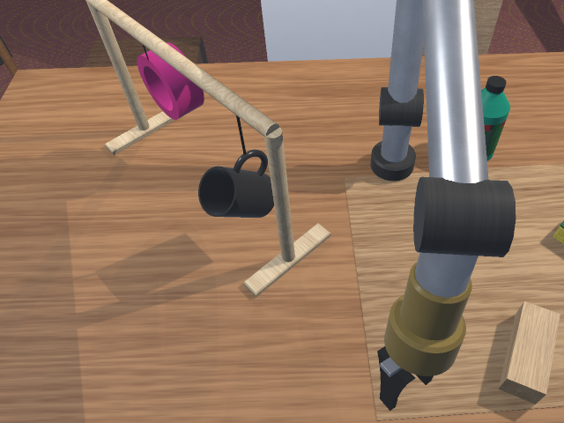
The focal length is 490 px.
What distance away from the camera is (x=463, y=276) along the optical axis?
1.281ft

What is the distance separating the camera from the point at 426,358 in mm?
441

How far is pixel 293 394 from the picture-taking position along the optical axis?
0.658 metres

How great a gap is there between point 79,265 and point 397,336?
1.848 ft

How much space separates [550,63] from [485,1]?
38.17 inches

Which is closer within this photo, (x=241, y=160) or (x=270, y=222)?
(x=241, y=160)

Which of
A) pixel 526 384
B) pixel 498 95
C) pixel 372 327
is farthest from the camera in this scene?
pixel 498 95

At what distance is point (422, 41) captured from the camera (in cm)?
69.8

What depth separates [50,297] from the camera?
78.2cm

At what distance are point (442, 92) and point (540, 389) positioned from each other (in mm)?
420

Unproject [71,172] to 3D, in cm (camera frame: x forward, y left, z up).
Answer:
(94.4, 38.9, 7.3)

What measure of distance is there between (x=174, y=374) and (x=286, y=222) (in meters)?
0.261

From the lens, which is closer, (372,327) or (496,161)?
(372,327)

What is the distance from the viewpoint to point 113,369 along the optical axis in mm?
702

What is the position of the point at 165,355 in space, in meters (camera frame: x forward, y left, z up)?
(0.708, 0.164, -0.204)

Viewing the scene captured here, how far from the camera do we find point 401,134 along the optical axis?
0.798m

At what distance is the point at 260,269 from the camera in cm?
76.9
